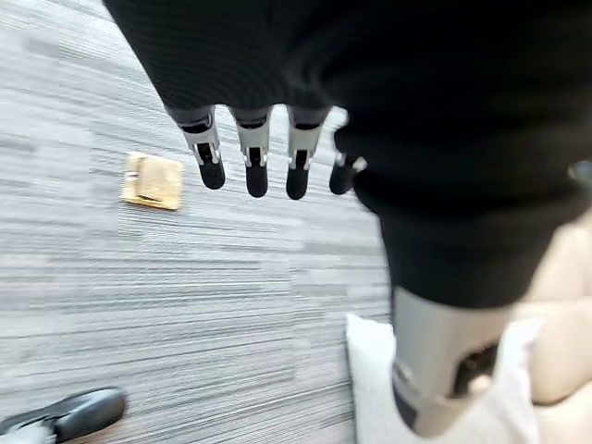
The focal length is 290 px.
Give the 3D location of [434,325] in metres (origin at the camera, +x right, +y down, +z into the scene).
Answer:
(0.030, 0.020, 0.066)

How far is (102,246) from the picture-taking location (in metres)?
0.508

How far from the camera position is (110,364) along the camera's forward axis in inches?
19.41

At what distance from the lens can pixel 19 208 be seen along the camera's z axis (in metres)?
0.457

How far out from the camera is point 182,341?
1.828ft

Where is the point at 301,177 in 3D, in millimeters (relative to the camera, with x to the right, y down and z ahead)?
(-1, -39, 181)

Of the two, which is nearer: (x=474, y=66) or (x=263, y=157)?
(x=474, y=66)

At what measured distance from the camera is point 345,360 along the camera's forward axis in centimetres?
74.9

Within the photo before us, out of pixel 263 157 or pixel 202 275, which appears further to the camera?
pixel 202 275

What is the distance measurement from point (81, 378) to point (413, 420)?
57.1 centimetres

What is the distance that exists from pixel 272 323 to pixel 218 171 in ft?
1.754

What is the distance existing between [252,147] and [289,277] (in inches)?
22.18

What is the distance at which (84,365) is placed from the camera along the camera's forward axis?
474 mm

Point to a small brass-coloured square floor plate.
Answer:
(153, 180)

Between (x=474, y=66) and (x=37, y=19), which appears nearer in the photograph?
(x=474, y=66)

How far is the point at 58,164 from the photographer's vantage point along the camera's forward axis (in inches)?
19.29

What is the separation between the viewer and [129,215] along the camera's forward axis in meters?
0.536

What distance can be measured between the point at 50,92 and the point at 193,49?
622mm
